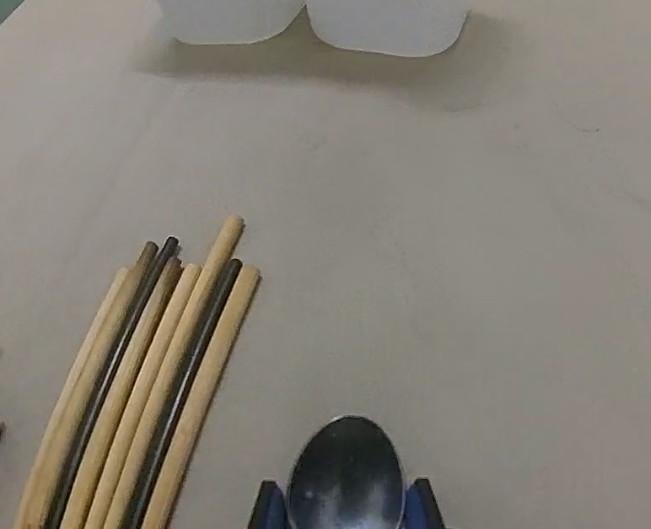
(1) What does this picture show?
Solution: A bundle of light wooden and black sticks lies on a pale surface near a dark, shiny spoon held between blue and black gripper fingers, with two white rounded objects at the top.
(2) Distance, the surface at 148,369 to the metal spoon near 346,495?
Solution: About 2.4 in, straight-line.
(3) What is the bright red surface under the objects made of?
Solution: The surface isn't red; it's a pale beige-grey, and its material is unclear.
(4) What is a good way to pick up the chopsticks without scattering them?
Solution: Grip the whole bundle together, gently but firmly.
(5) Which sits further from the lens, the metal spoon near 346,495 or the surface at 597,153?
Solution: I'd go with the surface at 597,153.
